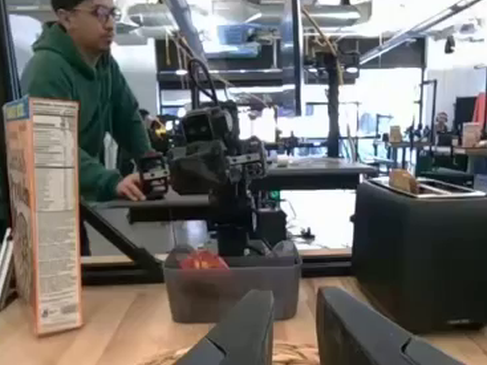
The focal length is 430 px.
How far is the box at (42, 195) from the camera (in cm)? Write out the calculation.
Actual span ≈ 29.3 cm
Edge pixels: (40, 98), (45, 333)
Span in pixels = √((45 − 40)² + (333 − 98)²) = 235 px
Distance from the camera = focal length × actual span ÷ span in pixels = 430 × 29.3 ÷ 235 = 53.6 cm
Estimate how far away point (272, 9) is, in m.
5.172
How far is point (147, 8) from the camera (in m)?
5.062
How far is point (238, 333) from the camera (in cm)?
7.7
